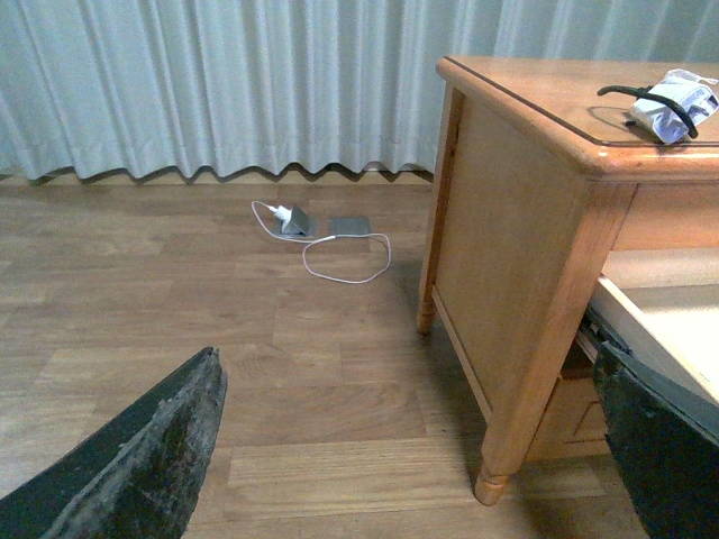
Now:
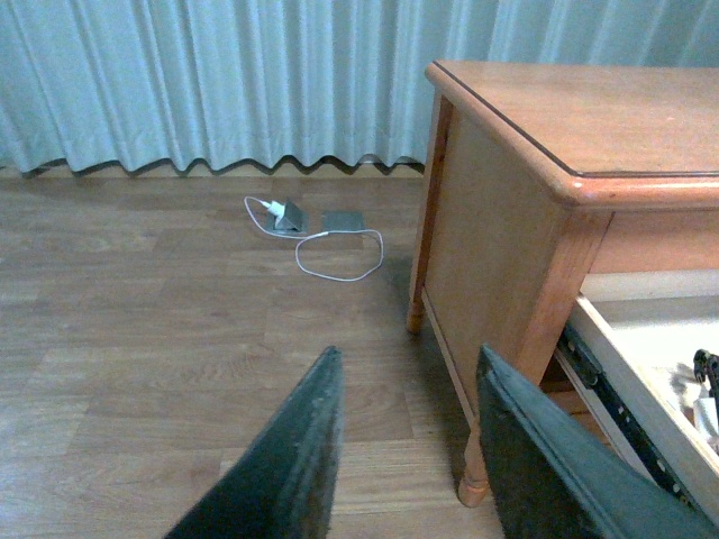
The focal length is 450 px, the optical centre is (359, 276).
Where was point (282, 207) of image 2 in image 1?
[289, 212]
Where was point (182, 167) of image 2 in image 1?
[189, 175]
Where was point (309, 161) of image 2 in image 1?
[315, 168]
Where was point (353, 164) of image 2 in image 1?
[358, 171]
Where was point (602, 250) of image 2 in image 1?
[626, 226]
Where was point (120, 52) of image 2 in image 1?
[129, 60]
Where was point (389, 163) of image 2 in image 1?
[394, 170]
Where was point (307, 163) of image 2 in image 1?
[312, 170]
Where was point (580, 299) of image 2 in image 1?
[602, 279]
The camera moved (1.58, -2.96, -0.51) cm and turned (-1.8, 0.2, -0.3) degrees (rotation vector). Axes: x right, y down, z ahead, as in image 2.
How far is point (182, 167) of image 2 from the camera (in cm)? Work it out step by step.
In image 1: (189, 175)
Lens distortion: small
Without the rotation = (189, 175) rotated by (1.8, -0.2, 0.3) degrees = (186, 159)
Disparity in y = 159 - 167 = -8 px, too small to triangulate
Depth ~ 154.9 cm
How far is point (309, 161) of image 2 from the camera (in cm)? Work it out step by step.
In image 1: (315, 168)
Lens distortion: small
Without the rotation = (315, 168) rotated by (1.8, -0.2, 0.3) degrees = (314, 153)
Disparity in y = 153 - 161 = -8 px, too small to triangulate
Depth ~ 160.6 cm
